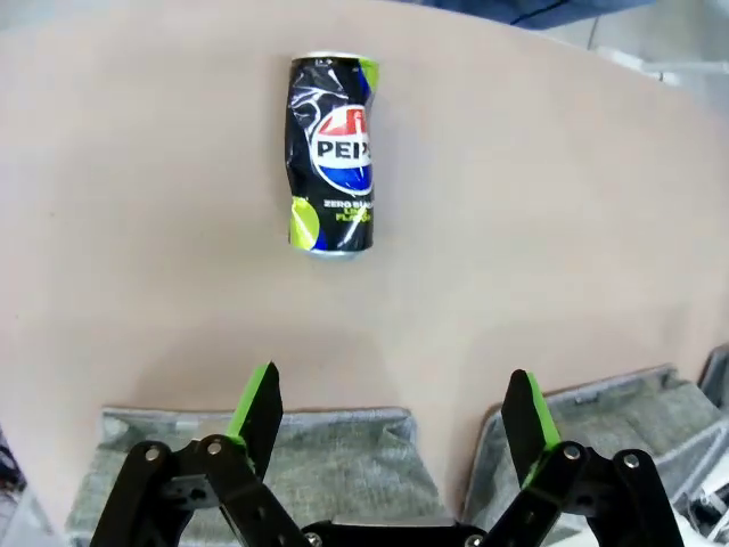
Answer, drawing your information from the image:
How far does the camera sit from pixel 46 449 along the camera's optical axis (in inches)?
11.59

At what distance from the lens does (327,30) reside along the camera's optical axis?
0.230 m

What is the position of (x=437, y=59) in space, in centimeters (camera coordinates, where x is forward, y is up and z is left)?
(24.8, 14.7, -4.9)

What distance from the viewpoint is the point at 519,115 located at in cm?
26.9

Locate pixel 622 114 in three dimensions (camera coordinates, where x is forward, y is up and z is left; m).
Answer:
(0.280, 0.138, -0.217)

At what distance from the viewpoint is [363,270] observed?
0.289 m

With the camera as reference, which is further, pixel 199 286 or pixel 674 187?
pixel 674 187

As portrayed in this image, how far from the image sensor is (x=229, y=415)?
0.310 m

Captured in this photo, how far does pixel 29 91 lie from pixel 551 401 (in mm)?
518

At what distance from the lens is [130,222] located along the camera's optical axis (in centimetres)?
24.8

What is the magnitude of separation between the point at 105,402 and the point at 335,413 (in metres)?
0.198

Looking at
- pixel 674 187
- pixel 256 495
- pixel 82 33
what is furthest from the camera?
pixel 674 187

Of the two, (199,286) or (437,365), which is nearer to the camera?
(199,286)

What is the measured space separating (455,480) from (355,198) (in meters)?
0.316

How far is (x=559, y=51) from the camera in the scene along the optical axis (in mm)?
255

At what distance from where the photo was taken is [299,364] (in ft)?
1.005

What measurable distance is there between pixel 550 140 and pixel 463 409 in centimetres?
23.9

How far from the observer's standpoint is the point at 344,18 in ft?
0.751

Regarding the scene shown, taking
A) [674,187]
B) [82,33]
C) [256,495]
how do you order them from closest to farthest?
[256,495] → [82,33] → [674,187]

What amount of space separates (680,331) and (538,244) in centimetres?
26.0

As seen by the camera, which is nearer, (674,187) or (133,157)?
(133,157)

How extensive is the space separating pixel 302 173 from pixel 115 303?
0.172 metres

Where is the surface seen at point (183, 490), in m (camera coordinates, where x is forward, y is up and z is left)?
(0.093, -0.056, 0.048)
